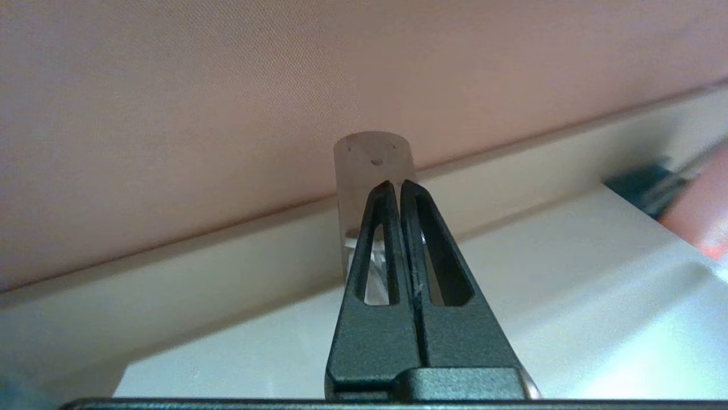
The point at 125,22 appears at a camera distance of 17.1 cm.
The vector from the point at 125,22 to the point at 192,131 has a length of 6.2 cm.
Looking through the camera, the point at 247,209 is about 26.2 cm away.
